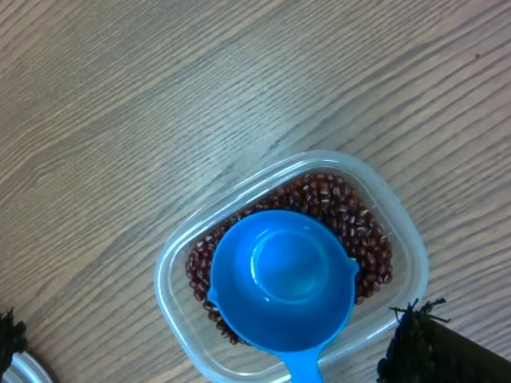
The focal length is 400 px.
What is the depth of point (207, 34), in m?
0.321
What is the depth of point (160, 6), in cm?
32.8
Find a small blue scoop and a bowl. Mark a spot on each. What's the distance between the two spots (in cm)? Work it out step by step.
Small blue scoop: pixel (283, 266), depth ≈ 27.2 cm
Bowl: pixel (242, 368), depth ≈ 25.9 cm
Difference in the image plane ≈ 7.1 cm
Depth difference = 27.2 − 25.9 = 1.3 cm
Total distance = √(difference in the image plane² + depth difference²) = √(7.1² + 1.3²) = 7.2 cm
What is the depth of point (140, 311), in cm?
33.6
